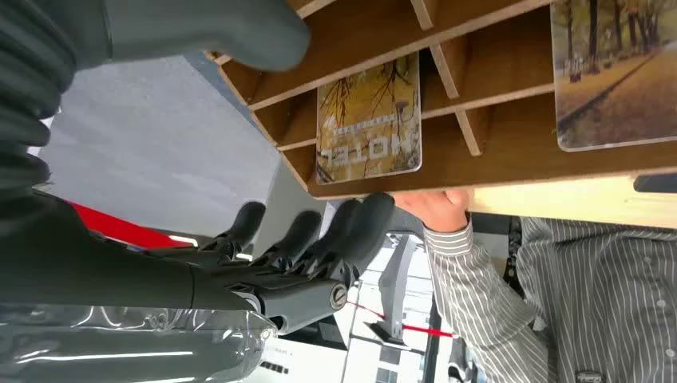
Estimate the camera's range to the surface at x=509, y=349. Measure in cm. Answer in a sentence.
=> The surface at x=509, y=349 lies at roughly 52.2 cm from the camera.
